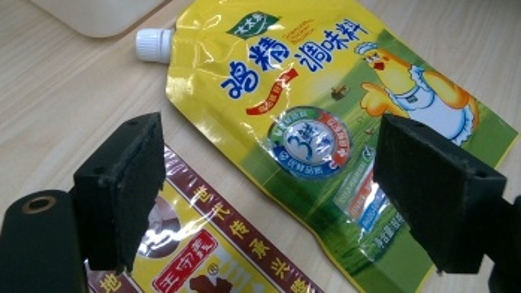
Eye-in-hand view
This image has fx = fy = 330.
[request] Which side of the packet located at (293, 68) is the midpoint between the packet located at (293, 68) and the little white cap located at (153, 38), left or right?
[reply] left
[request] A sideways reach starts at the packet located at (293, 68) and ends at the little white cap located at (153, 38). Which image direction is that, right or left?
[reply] left
